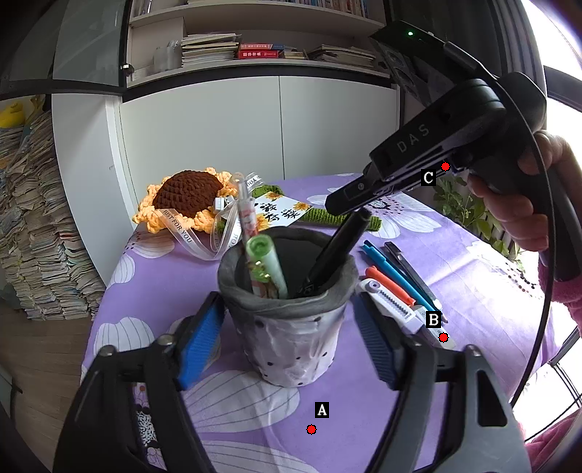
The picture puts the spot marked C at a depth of 123 mm.
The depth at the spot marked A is 108 mm.
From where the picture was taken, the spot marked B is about 149 mm away.
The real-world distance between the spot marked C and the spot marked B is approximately 143 mm.
